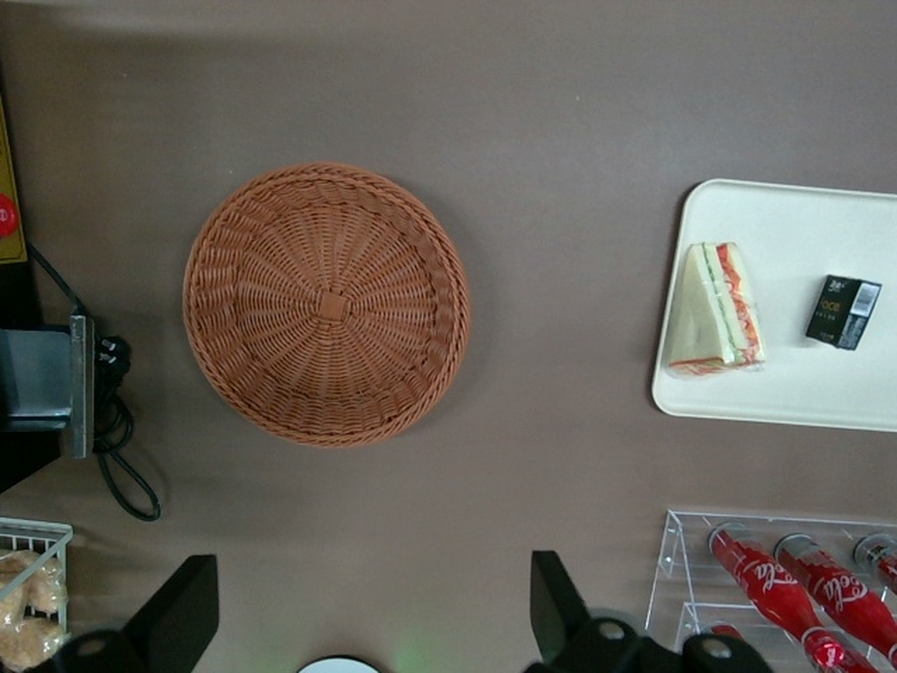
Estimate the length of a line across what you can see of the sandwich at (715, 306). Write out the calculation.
Real size ~ 8.5 cm
Edges: (670, 314), (753, 300)
Apparent size = sqrt((753 - 670)**2 + (314 - 300)**2) = 84 px
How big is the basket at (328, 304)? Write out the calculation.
Real size ~ 28.7 cm
Edges: (184, 305), (468, 305)
Apparent size = 468 - 184 = 284 px
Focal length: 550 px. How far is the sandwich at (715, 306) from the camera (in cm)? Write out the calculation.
Distance from the camera = focal length * real size / apparent size = 550 * 8.5 / 84 = 55.7 cm
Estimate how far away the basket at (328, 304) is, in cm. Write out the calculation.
Distance from the camera = focal length * real size / apparent size = 550 * 28.7 / 284 = 55.6 cm
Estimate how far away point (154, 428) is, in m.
0.638
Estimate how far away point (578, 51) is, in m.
0.546
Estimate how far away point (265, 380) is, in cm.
60.2
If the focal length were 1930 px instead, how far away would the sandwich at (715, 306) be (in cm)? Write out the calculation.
Distance from the camera = focal length * real size / apparent size = 1930 * 8.5 / 84 = 195.3 cm
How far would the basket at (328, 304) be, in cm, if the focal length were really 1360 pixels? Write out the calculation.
Distance from the camera = focal length * real size / apparent size = 1360 * 28.7 / 284 = 137.4 cm
